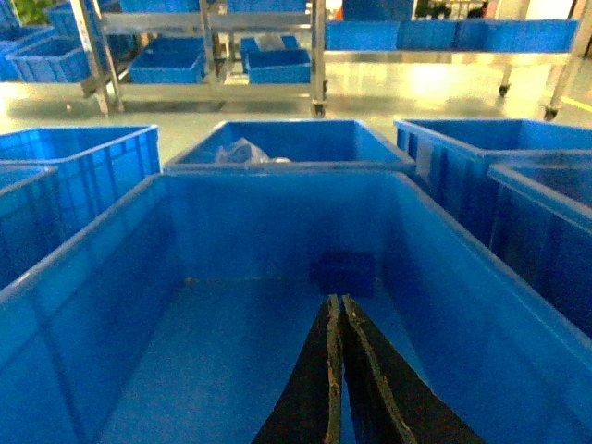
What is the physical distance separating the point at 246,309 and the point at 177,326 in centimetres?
8.5

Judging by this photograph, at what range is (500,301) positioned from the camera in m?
0.240

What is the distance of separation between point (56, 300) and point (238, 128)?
74.0 centimetres

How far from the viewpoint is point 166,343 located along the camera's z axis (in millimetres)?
420

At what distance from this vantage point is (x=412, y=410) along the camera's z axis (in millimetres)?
62

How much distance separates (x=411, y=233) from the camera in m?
0.410

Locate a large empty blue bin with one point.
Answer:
(444, 278)

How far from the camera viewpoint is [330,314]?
0.311ft

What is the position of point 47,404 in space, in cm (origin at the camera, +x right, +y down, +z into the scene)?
(-17.1, 11.5, 24.6)

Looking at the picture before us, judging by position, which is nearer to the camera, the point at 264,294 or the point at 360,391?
the point at 360,391

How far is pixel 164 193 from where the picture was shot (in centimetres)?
47.9

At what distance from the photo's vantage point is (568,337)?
0.189 m

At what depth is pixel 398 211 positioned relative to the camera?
1.488ft

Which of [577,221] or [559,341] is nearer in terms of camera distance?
[559,341]

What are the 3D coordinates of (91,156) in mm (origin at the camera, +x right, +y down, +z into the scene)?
(-367, -127, 635)

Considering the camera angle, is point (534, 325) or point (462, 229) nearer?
point (534, 325)

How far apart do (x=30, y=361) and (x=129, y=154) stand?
2.076 ft

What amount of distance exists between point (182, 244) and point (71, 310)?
244 millimetres
